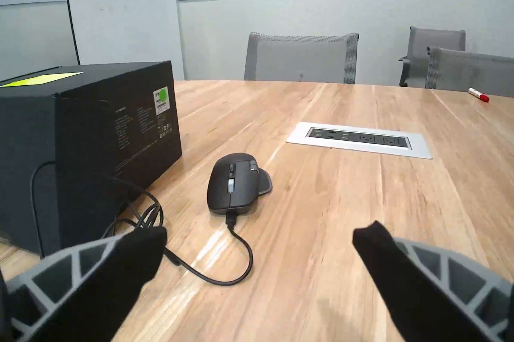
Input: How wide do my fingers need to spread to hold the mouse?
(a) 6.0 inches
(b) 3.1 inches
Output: (b) 3.1 inches
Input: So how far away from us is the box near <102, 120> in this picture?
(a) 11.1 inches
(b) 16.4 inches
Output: (a) 11.1 inches
